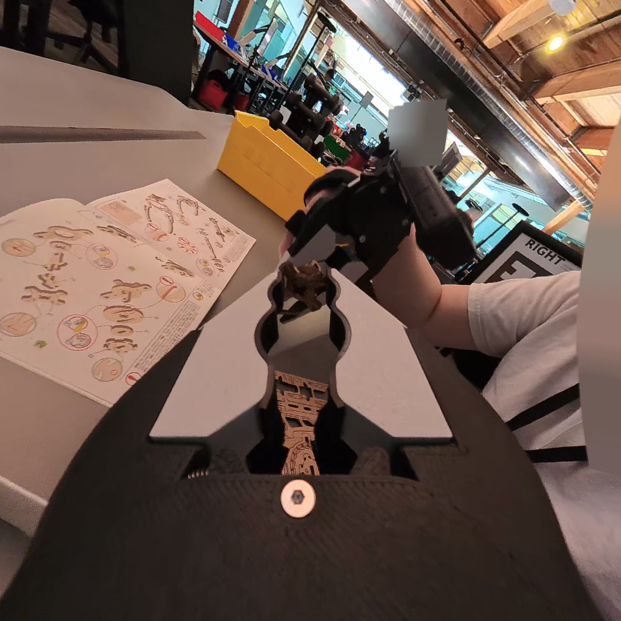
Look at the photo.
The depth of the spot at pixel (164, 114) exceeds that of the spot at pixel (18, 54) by 18.8 cm.
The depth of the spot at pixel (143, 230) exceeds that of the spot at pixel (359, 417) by 20.8 cm.
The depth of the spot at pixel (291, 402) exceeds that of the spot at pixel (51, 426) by 10.6 cm.
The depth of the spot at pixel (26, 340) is 15.8 cm.
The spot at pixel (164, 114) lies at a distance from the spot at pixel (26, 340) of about 58.2 cm.
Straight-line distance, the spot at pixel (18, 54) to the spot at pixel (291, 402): 57.1 cm.
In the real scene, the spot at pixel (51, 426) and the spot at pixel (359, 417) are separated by 16.2 cm, point to point.
